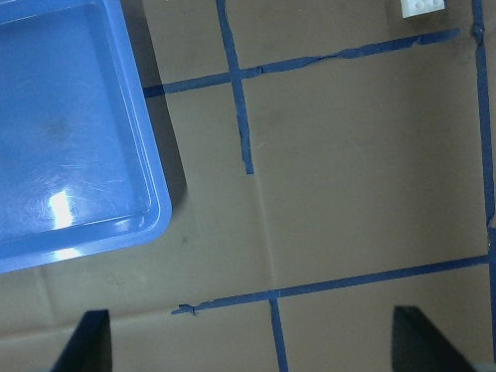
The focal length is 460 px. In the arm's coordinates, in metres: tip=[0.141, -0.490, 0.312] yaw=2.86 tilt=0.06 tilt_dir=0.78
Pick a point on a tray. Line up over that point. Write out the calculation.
Tray: pixel (15, 132)
Going straight down, the gripper lands at: (236, 163)
Offset right in the picture ≈ -0.225 m
Offset up in the picture ≈ 0.035 m
Picture right, in the arm's axes = (cos(yaw), sin(yaw)) = (cos(2.86), sin(2.86)) = (-0.961, 0.278)
Picture up, in the arm's axes = (-sin(yaw), cos(yaw)) = (-0.278, -0.961)
Move = offset right × picture right + offset up × picture up = -0.225 × (-0.961, 0.278) + 0.035 × (-0.278, -0.961) = (0.206, -0.096) m
New position = tip + move = (0.141, -0.490) + (0.206, -0.096) = (0.347, -0.586) m
Length of the move = √(0.206² + (-0.096)²) = 0.227 m
Lined up before the move (within 0.02 m)? 0.227 ≥ 0.02, so no
